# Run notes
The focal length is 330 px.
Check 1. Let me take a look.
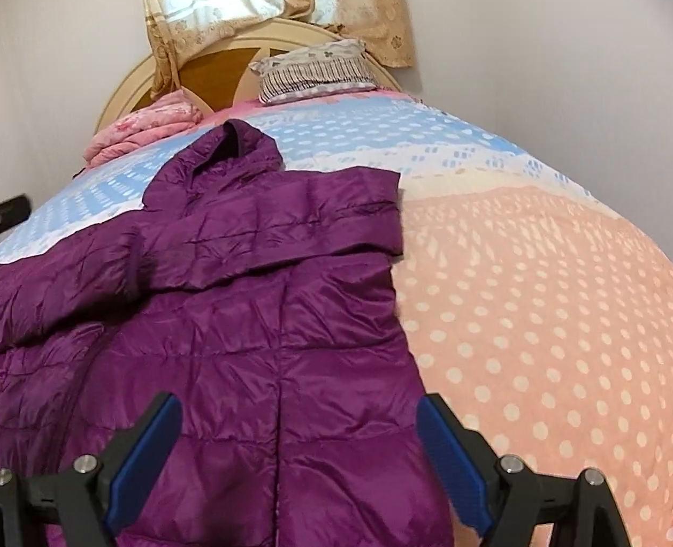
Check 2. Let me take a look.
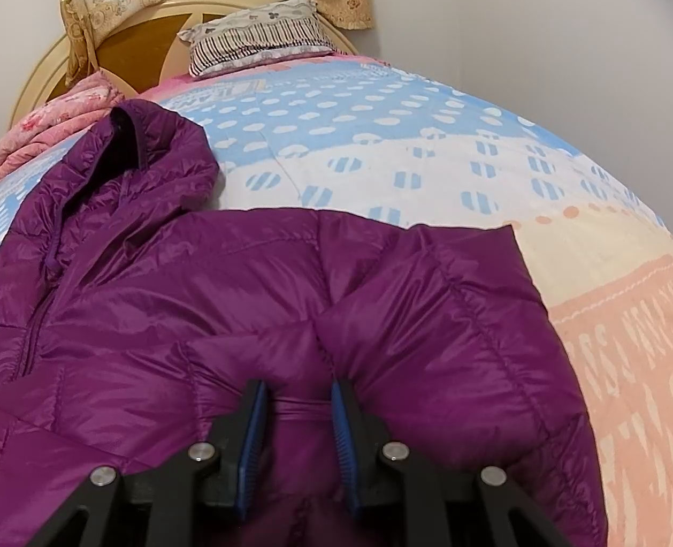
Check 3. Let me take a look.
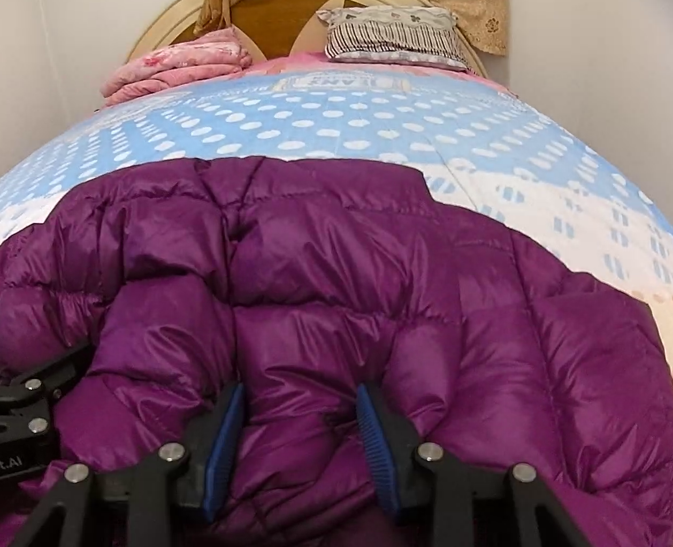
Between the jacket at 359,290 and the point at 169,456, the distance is 88 mm.
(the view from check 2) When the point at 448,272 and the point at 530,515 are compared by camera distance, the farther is the point at 448,272.
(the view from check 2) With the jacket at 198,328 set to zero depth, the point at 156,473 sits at -67 mm.
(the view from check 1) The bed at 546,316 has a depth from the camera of 191 mm.
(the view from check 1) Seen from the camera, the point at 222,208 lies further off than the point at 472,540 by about 266 mm.
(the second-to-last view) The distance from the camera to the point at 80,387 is 103 mm.
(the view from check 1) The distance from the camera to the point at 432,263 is 251 mm.
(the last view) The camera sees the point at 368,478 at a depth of 82 mm.
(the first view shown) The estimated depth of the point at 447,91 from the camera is 1673 mm.
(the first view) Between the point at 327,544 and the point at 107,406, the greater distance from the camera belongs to the point at 107,406.
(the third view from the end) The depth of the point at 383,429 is 126 mm.
